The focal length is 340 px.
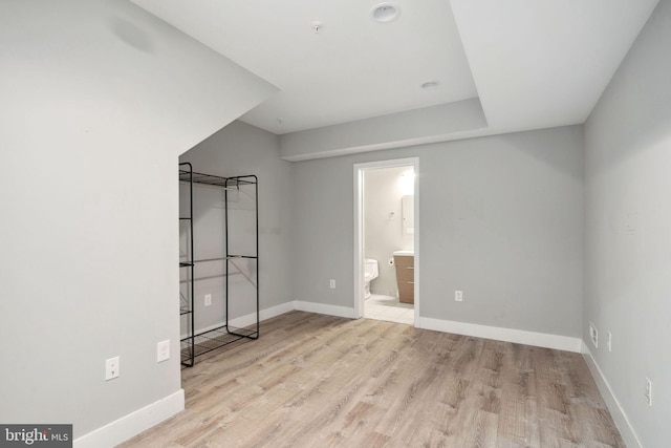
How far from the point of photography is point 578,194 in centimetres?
319

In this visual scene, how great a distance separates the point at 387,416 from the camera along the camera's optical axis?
216 cm

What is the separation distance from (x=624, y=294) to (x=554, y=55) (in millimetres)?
1413

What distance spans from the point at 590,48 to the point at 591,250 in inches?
66.6

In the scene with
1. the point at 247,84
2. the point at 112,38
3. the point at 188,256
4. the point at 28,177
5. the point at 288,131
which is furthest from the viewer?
the point at 288,131

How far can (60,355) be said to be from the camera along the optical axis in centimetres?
165

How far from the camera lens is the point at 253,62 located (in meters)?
2.56

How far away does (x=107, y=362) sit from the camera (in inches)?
72.3

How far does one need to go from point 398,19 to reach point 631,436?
103 inches

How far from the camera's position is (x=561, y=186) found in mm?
3254

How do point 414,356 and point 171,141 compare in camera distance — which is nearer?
point 171,141

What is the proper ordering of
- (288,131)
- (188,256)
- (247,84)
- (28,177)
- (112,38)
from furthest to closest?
(288,131) > (188,256) > (247,84) > (112,38) > (28,177)

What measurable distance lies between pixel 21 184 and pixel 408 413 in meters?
2.41

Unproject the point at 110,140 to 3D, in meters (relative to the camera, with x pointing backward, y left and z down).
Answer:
(-1.85, 1.21, -0.45)

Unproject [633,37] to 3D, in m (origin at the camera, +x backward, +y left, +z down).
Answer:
(-1.72, -1.50, -0.94)

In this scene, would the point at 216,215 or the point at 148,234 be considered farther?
the point at 216,215

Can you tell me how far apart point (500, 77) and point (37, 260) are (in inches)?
108

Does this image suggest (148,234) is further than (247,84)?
No

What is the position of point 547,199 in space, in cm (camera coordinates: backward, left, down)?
(-331, -205, -23)

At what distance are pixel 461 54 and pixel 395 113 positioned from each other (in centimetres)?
129

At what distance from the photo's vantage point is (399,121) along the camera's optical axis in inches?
146

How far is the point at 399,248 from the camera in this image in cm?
581

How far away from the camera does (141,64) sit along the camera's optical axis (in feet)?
6.48
